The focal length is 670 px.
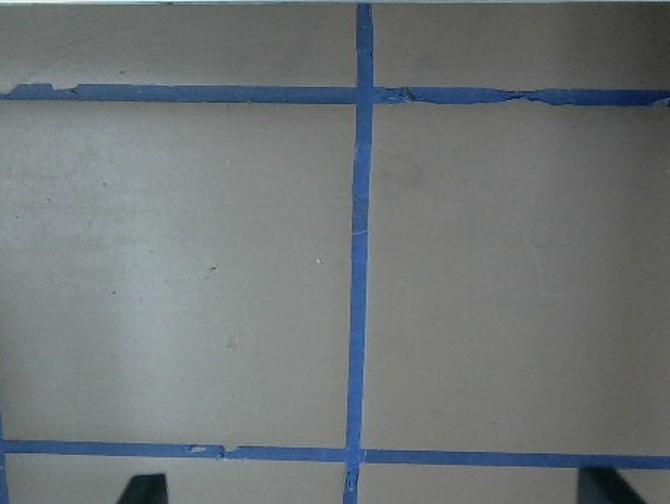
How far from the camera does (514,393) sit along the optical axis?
0.453 meters

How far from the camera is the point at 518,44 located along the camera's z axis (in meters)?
0.401

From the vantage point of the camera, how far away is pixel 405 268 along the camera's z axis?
17.06 inches

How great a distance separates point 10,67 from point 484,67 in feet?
0.941

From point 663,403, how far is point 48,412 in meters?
0.415

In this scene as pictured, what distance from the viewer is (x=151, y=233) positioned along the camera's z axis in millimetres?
428

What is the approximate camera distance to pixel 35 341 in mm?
445

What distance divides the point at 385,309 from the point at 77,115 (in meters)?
0.229

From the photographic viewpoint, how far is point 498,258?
432 mm

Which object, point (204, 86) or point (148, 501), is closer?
point (148, 501)

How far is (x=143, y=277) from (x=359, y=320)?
14.3 centimetres

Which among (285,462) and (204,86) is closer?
(204,86)

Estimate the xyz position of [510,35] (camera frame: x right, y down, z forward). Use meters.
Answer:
(0.104, -0.128, 0.400)

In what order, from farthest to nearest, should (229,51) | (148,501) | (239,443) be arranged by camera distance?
(239,443) → (229,51) → (148,501)

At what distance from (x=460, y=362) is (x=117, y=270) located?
0.233 meters

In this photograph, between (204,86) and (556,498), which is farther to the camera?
(556,498)

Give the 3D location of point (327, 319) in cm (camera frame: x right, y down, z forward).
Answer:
(-0.5, 4.4, 44.2)

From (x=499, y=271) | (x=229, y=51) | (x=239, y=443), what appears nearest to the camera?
(x=229, y=51)

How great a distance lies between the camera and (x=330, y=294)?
43.8cm

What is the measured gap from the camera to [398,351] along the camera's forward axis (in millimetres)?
447

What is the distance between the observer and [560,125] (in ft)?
1.352

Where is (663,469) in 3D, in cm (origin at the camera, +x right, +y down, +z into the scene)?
(22.4, 14.9, 46.6)

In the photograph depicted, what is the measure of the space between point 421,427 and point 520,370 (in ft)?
0.251
